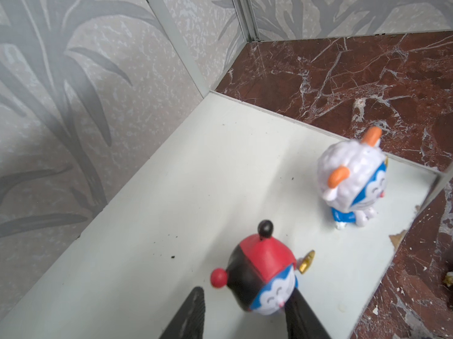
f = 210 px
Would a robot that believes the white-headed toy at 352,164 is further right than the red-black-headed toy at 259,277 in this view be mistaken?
no
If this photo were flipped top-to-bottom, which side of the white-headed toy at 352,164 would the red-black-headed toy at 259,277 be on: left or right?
left
